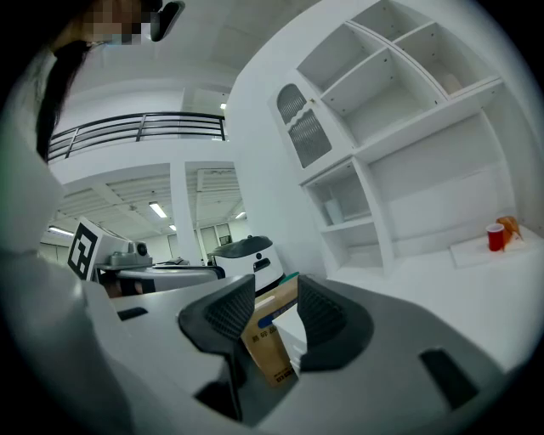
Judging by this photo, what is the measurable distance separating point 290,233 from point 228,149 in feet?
6.054

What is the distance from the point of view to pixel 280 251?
1.311 meters

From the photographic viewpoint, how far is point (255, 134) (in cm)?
136.8

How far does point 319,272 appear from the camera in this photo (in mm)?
905

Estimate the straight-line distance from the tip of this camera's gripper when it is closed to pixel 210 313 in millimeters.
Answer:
59

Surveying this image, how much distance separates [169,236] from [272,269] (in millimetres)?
6879

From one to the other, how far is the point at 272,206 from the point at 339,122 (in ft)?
3.141

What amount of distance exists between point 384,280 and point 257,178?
1446 millimetres

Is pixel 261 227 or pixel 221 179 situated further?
pixel 221 179

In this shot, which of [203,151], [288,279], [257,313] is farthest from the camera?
[203,151]

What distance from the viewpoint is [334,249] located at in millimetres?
632

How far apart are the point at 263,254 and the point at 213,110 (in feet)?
15.253

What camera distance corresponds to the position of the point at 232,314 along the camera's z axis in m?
0.071

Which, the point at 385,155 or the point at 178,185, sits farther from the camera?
the point at 178,185

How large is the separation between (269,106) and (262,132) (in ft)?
1.950

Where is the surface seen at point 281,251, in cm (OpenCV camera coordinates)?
(7.1, 37.5, 128.0)

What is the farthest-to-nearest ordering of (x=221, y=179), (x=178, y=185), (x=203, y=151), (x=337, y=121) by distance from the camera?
(x=221, y=179), (x=203, y=151), (x=178, y=185), (x=337, y=121)

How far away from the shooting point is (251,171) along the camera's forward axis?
1568mm

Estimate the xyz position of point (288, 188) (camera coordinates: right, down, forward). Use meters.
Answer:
(0.117, -0.224, 1.073)

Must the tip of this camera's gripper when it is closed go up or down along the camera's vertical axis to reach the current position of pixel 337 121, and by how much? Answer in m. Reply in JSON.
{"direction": "up", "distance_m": 0.457}

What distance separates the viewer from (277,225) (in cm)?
127.7

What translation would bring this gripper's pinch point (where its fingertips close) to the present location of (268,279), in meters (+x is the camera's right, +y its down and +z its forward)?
(-0.048, 0.491, 0.888)

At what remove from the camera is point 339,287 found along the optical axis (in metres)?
0.068

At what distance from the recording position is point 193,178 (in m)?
2.244

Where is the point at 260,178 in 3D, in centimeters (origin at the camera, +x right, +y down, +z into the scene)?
(-16.1, -40.3, 141.2)

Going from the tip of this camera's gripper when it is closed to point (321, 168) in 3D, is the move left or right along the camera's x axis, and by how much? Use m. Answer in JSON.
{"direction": "right", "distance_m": 0.210}

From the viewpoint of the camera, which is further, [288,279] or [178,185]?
[178,185]
